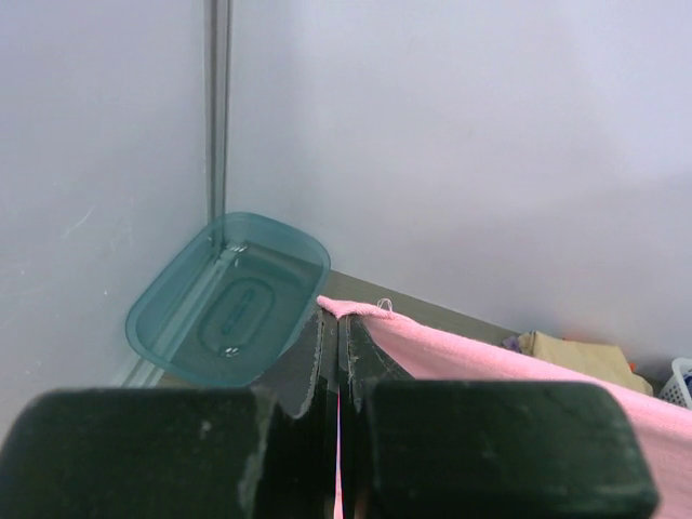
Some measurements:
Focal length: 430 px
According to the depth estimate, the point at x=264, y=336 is 75.7 centimetres from the camera.
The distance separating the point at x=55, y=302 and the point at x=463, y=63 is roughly 58.4 centimetres.
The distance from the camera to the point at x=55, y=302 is 47.6 centimetres.
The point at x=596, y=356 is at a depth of 81.4 centimetres.
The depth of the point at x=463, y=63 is 56.5 centimetres.
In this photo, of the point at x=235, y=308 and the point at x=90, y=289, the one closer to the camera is the point at x=90, y=289.
